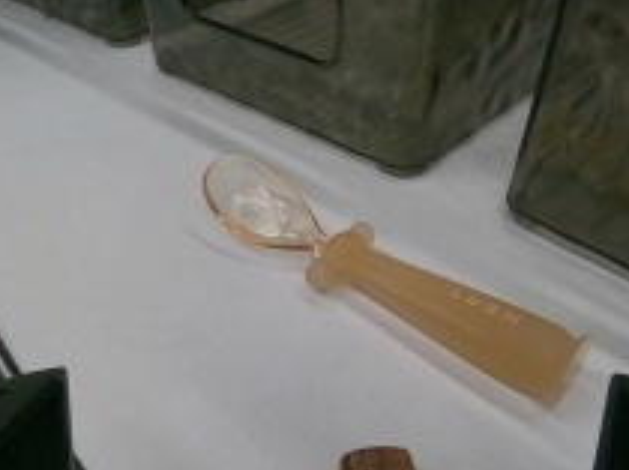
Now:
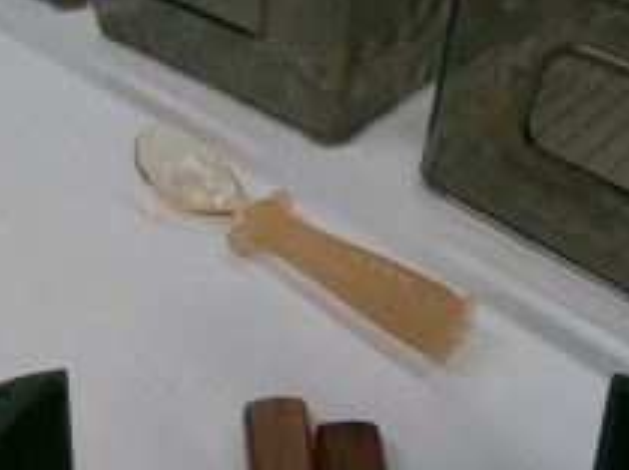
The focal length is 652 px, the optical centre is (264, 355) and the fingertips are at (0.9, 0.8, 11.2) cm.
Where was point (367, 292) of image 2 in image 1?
[465, 331]
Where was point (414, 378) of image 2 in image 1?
[523, 426]
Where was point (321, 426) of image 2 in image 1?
out of view
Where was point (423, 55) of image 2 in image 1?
[501, 82]
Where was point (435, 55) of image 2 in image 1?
[516, 81]
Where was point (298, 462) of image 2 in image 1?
out of view
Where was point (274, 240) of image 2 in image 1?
[356, 276]
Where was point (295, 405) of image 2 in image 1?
[399, 456]
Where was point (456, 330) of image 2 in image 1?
[566, 373]
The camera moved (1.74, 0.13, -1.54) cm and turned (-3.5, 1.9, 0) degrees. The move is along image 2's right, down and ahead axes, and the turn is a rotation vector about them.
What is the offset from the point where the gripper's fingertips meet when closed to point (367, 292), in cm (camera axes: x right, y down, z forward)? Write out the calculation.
Same point in image 1: (465, 331)
Lens distortion: small
With the camera's turn undone = (465, 331) rotated by (3.5, -1.9, 0) degrees = (442, 291)
Shift in x = 442 - 367 = 75 px
Pixels from centre = 442 - 264 = 178 px
Depth = (focal length * move right - pixels from centre * move ahead) / shift = (652 * 1.74 - 178 * (-1.54)) / 75 = (1134.48 - (-274.12)) / 75 = 1408.6 / 75 = 18.8 cm
Right of the camera = (x - centre x) * depth / focal length = (367 - 264) * 18.8 / 652 = 3.0 cm
Down from the camera = (y - centre y) * depth / focal length = (292 - 355) * 18.8 / 652 = -1.8 cm
Offset = (right, down, depth) - fingertips = (3.0, -1.8, 18.8) - (0.9, 0.8, 11.2) = (2.1, -2.6, 7.6) cm
Is that point where the fingertips would close? no
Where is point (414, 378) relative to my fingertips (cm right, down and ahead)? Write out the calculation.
Same point in image 1: (523, 426)
Lens distortion: small
With the camera's turn undone = (523, 426) rotated by (3.5, -1.9, 0) degrees = (497, 385)
Shift in x = 497 - 414 = 83 px
Pixels from centre = 497 - 264 = 233 px
Depth = (focal length * move right - pixels from centre * move ahead) / shift = (652 * 1.74 - 233 * (-1.54)) / 83 = (1134.48 - (-358.82)) / 83 = 1493.3 / 83 = 18.0 cm
Right of the camera = (x - centre x) * depth / focal length = (414 - 264) * 18.0 / 652 = 4.1 cm
Down from the camera = (y - centre y) * depth / focal length = (378 - 355) * 18.0 / 652 = 0.6 cm
Offset = (right, down, depth) - fingertips = (4.1, 0.6, 18.0) - (0.9, 0.8, 11.2) = (3.2, -0.2, 6.8) cm
Is that point where the fingertips would close? no
